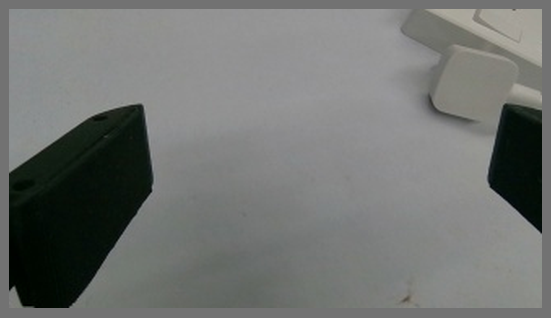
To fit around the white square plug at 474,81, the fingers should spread 38 millimeters.
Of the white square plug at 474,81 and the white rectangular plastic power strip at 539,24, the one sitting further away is the white rectangular plastic power strip.
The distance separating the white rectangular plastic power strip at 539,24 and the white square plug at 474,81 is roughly 82 millimeters.
